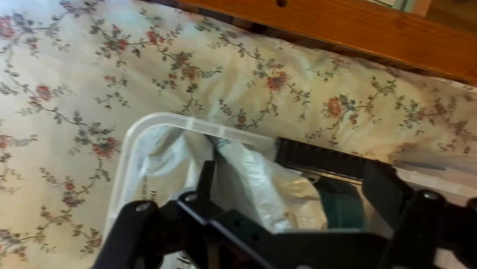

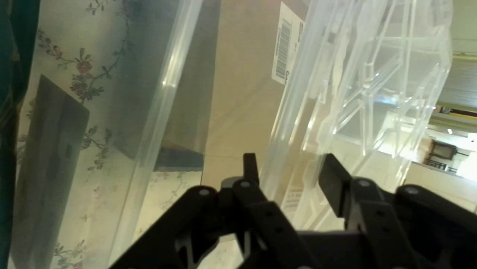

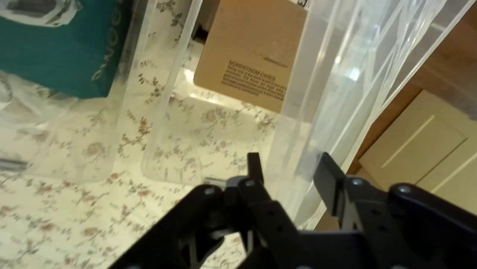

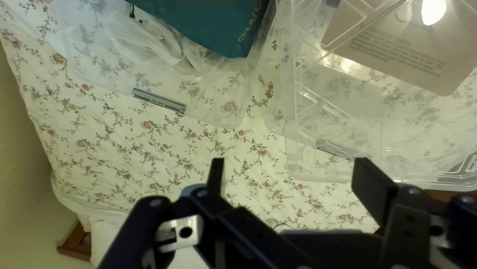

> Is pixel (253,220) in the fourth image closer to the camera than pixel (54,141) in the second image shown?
Yes
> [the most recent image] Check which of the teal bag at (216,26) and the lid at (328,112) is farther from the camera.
The lid
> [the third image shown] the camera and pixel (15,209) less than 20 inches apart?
No
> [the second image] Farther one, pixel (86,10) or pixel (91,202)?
Pixel (91,202)
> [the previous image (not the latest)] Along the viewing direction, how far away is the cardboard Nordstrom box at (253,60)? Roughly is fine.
20 inches
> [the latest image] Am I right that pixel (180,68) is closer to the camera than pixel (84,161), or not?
Yes
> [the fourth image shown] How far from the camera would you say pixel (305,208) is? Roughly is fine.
46 inches
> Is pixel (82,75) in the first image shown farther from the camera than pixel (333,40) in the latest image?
No
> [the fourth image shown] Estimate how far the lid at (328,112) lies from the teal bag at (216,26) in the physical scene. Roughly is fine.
19 inches
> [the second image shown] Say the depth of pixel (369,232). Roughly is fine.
3 inches
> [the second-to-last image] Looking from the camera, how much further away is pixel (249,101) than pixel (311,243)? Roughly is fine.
18 inches
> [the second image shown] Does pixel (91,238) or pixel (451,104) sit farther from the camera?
Pixel (451,104)
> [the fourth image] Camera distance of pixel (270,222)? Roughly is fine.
50 inches
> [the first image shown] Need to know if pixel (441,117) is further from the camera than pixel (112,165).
Yes
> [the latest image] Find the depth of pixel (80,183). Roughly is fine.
50 inches
